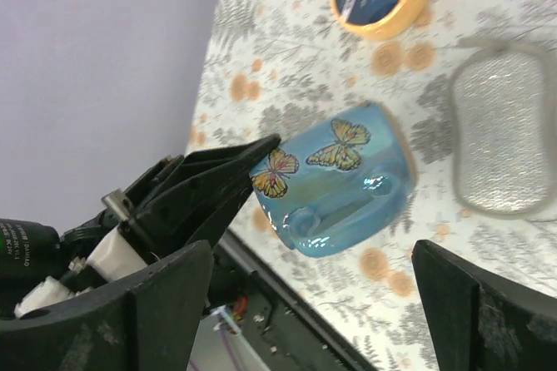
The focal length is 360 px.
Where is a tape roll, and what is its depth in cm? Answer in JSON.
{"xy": [375, 28], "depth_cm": 37.3}
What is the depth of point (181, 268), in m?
0.117
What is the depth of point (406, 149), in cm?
39.6
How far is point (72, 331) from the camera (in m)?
0.065
